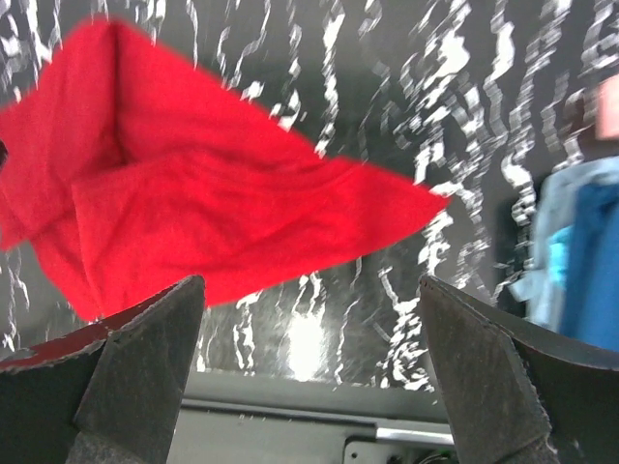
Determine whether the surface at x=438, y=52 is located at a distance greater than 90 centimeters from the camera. Nope
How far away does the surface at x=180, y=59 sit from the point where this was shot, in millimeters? 373 millimeters
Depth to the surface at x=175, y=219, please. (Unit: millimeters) 348 millimeters
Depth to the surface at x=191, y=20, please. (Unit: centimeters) 37.5 centimeters
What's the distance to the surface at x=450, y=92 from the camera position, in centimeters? 38.3 centimeters
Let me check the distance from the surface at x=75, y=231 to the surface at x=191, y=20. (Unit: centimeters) 23.4 centimeters
